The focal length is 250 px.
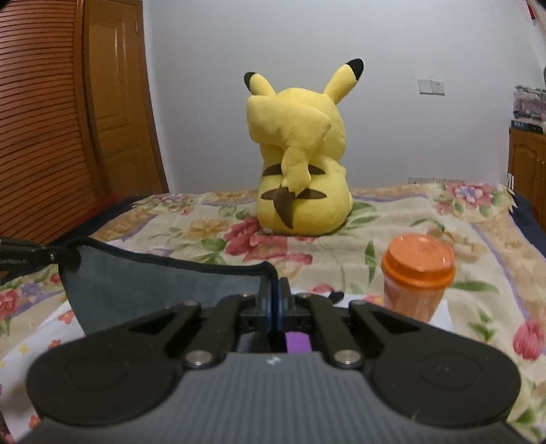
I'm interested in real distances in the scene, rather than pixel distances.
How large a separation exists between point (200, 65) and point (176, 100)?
325mm

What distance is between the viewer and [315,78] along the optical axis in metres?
1.320

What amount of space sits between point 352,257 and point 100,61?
186.7 centimetres

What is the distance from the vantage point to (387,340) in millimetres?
60

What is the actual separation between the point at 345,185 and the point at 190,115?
1.473m

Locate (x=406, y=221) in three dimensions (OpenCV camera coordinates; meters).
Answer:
(0.339, -0.006, 0.590)

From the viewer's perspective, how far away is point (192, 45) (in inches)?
55.28

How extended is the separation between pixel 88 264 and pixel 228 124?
158.8 cm

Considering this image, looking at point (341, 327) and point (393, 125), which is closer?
point (341, 327)

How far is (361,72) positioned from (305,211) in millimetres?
417

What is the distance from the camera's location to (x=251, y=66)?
4.549ft

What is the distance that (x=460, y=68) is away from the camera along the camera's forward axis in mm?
981

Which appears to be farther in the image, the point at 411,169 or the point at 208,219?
the point at 411,169

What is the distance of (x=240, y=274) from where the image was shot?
0.548 feet

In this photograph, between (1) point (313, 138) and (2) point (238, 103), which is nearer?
(1) point (313, 138)

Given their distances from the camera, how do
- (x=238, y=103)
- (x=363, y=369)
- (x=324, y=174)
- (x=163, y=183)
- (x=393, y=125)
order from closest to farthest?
1. (x=363, y=369)
2. (x=324, y=174)
3. (x=393, y=125)
4. (x=238, y=103)
5. (x=163, y=183)

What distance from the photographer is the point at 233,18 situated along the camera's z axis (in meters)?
1.251

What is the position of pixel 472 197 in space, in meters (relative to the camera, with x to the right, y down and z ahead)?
(0.633, -0.086, 0.622)

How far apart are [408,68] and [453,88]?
12.00 inches

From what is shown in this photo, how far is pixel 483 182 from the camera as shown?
1222 millimetres

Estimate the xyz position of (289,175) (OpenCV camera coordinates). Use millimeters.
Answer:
(32, -103, 527)

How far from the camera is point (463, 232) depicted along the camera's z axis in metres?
0.499

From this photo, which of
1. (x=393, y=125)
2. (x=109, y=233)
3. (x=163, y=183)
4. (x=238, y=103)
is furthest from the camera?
(x=163, y=183)
